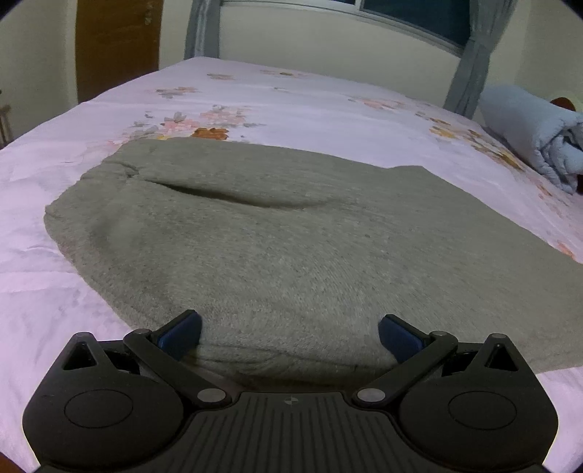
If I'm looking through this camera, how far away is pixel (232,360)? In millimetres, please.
111 millimetres.

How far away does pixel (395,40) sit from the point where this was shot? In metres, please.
1.216 metres.

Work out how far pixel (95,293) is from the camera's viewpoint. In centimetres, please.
13.8 centimetres.

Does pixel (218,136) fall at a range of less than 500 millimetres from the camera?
Yes.

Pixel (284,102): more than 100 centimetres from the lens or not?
No.

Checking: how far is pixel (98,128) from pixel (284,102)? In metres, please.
0.369 metres.

